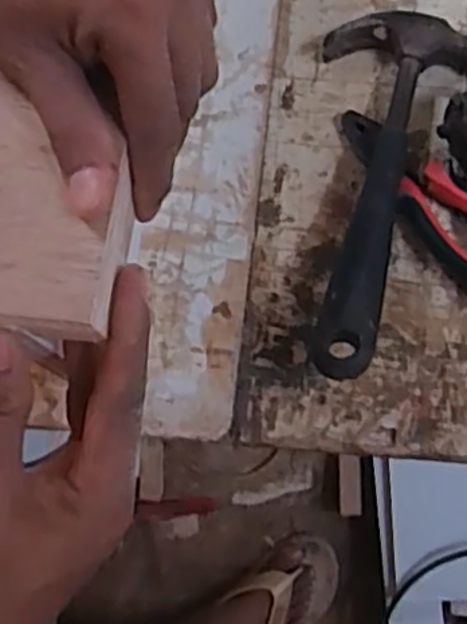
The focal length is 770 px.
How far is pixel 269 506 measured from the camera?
1173 mm

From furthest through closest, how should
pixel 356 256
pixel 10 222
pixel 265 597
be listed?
pixel 265 597, pixel 356 256, pixel 10 222

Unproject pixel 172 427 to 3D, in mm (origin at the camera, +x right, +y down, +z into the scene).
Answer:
(-33, 64, 445)

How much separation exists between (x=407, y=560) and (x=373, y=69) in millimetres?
754

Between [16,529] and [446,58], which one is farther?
[446,58]

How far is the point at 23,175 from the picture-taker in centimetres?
28.9

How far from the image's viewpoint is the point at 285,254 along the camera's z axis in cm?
46.9

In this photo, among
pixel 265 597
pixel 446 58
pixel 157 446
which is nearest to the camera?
pixel 446 58

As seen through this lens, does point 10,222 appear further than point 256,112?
No

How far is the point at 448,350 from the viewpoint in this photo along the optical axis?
44.5 cm

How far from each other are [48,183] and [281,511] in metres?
0.95

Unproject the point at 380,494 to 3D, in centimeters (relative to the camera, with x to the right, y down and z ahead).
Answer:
(21.1, 25.7, 111.1)

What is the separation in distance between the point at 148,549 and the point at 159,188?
0.98 metres

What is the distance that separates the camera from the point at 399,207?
1.505 ft

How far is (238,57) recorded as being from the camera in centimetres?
50.1

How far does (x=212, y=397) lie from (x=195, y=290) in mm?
64

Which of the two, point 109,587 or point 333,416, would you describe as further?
point 109,587

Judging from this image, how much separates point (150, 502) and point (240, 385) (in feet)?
2.61

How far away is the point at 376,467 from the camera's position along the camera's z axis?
112.2 cm

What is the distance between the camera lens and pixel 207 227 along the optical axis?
47.4 cm

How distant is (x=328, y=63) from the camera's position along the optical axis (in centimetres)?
49.9

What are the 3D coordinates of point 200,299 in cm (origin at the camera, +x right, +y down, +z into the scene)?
(-1.9, -0.8, 46.2)

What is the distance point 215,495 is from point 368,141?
0.81 m
